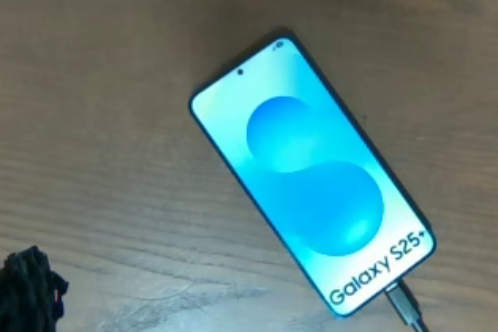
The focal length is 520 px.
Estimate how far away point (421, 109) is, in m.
0.316
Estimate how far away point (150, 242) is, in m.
0.298
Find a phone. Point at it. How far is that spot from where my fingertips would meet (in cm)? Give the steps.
Where the fingertips would meet: at (286, 294), depth ≈ 9.5 cm
Phone: at (304, 160), depth ≈ 29.9 cm
Ahead = object depth - fingertip depth = 29.9 - 9.5 = 20.4 cm
Right of the fingertips ≈ 0.8 cm
Down from the fingertips ≈ -0.6 cm
Straight-line distance = sqrt(ahead^2 + right^2 + down^2) = sqrt(20.4^2 + 0.8^2 + (-0.6)^2) = 20.4 cm
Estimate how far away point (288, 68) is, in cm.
30.3
